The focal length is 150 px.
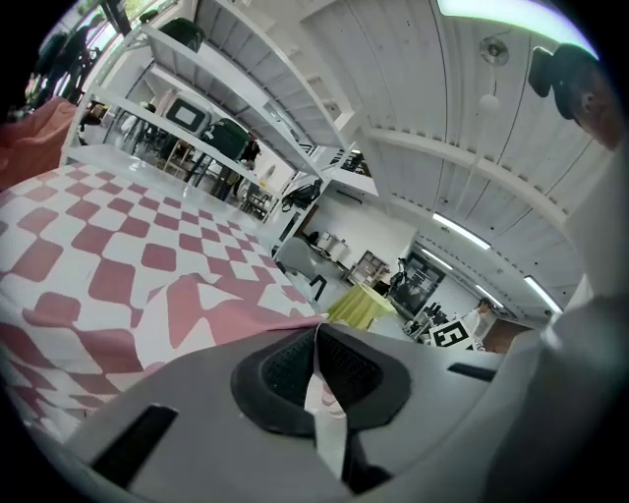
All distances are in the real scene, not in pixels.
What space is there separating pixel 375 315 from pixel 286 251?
3.704 ft

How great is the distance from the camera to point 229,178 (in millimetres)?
2019

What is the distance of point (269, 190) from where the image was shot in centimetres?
116.7

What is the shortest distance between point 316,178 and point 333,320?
1.666 m

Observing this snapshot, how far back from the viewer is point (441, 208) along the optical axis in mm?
2585

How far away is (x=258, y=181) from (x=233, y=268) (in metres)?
0.954

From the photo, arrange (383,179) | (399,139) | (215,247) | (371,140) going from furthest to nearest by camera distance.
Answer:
1. (383,179)
2. (371,140)
3. (399,139)
4. (215,247)

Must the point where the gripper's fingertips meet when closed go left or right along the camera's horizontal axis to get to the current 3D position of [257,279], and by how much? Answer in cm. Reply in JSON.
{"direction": "left", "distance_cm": 16.9}

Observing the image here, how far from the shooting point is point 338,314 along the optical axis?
1589 millimetres

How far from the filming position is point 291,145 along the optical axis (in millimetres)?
1067

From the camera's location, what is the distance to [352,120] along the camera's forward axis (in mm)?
1676

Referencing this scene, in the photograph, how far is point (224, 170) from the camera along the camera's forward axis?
1.510 metres

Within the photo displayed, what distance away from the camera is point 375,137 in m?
1.928

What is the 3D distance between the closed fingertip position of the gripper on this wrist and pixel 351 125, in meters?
2.507

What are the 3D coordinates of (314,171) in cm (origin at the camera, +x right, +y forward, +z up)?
(-1.4, 140.2, 80.8)

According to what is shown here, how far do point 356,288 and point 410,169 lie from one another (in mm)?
2481

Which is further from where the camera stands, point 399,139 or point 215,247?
point 399,139

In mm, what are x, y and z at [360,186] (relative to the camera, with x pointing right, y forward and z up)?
(1338, 4136, 1939)

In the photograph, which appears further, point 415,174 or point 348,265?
point 348,265

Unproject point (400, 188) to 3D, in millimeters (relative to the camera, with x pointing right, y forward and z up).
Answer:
(2040, 3129, 1509)

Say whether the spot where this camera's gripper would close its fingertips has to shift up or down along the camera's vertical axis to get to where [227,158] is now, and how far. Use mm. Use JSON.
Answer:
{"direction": "up", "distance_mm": 681}

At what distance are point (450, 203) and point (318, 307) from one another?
314.7 centimetres

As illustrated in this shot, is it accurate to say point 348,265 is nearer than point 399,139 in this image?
No

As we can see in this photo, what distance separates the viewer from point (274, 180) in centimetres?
400.8

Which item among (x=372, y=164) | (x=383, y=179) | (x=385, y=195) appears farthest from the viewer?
(x=385, y=195)

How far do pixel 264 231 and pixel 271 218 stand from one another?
36.9 centimetres

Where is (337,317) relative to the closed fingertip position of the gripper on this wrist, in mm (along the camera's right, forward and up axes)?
(241, 1464, -700)
